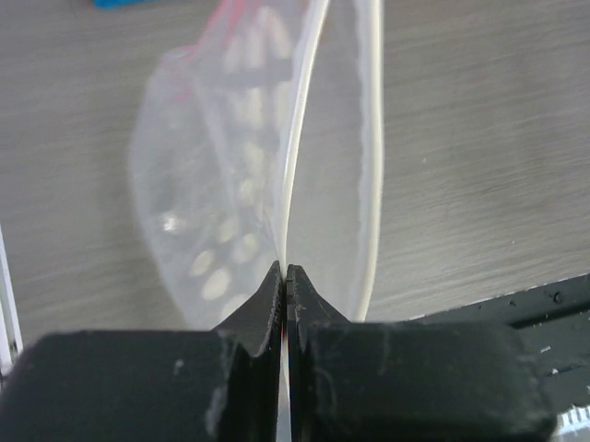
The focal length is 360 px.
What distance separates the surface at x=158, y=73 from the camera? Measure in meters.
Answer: It's roughly 0.397 meters from the lens.
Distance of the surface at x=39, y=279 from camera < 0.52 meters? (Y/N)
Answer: Y.
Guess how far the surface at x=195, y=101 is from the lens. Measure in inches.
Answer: Maybe 15.7 inches.
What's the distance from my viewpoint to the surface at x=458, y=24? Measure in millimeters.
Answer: The camera is 433 millimeters from the surface at x=458, y=24.
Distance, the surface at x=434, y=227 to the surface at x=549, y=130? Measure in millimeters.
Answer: Roughly 192 millimeters.
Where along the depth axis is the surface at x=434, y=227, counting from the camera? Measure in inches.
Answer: Roughly 16.3 inches from the viewpoint.
